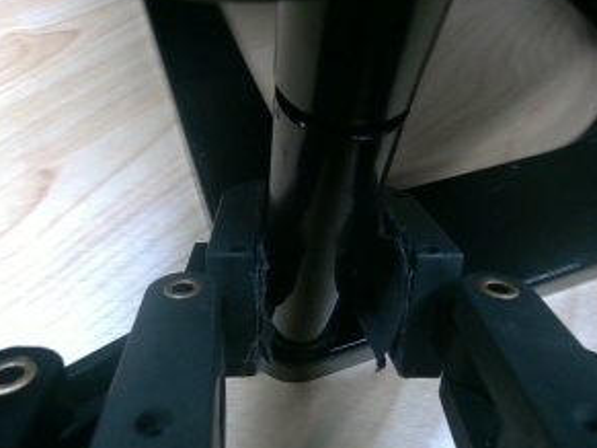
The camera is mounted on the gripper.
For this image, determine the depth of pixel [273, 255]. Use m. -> About 0.088 m
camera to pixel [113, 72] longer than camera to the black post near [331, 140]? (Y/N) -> Y
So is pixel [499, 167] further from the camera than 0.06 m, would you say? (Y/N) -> Y
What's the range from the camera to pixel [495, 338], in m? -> About 0.061 m
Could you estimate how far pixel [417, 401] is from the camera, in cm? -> About 10.8 cm
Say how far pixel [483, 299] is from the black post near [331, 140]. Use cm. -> About 3.4 cm
